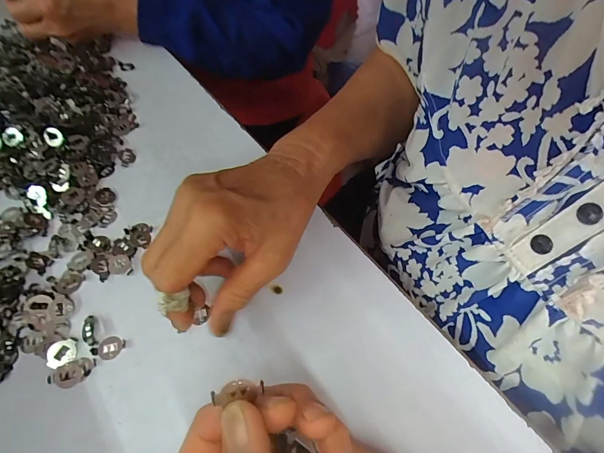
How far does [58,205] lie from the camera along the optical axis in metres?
0.313

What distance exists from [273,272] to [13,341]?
0.659 feet

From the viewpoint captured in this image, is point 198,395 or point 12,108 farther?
point 12,108

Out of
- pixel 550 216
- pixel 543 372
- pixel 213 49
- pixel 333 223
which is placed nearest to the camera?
pixel 550 216

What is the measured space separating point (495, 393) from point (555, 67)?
0.194 m

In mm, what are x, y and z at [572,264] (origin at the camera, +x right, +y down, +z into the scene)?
(146, 20, 190)

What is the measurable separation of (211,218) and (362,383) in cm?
14.6

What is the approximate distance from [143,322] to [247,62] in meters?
0.365

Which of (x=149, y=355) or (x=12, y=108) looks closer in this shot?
(x=149, y=355)

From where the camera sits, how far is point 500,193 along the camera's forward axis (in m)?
0.223

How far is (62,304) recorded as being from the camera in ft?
0.868

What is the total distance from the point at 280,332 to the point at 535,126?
0.203 m

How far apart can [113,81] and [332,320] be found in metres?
0.368

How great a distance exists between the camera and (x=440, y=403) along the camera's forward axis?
225 millimetres

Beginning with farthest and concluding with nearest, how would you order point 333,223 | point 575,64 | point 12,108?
point 12,108 > point 333,223 > point 575,64

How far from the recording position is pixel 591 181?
18.3cm

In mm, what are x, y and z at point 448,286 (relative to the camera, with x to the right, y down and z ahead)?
(111, 46, 267)

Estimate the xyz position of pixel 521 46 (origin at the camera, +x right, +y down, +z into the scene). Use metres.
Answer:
(0.118, -0.096, 0.189)

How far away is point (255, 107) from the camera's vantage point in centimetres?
66.8

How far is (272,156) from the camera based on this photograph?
9.74 inches

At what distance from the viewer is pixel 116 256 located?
0.940 feet

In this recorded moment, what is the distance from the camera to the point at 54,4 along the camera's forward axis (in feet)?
1.204

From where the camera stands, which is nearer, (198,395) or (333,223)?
(198,395)
